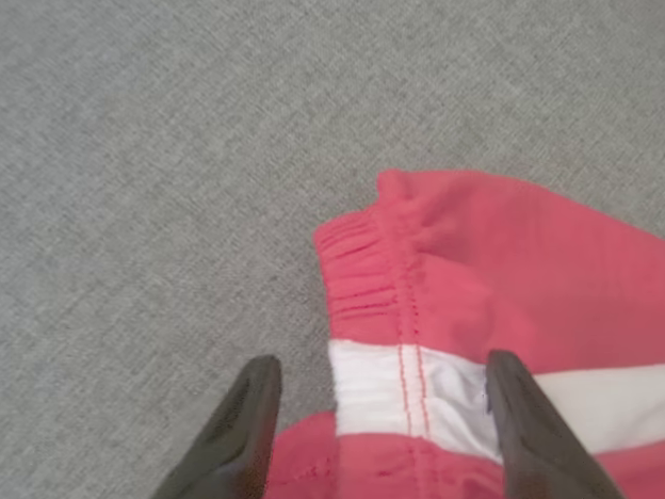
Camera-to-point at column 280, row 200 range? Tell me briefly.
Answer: It's about 5.9 inches away.
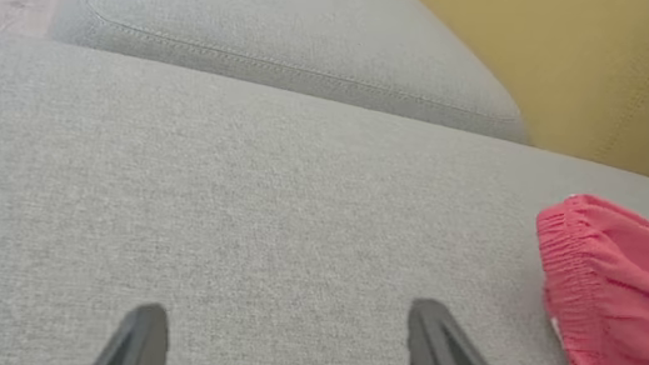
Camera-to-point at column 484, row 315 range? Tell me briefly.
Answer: It's about 11.1 inches away.
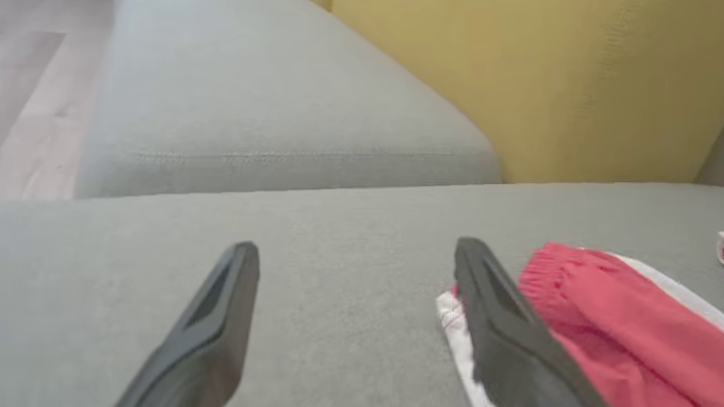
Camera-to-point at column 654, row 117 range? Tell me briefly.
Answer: It's about 27.2 inches away.
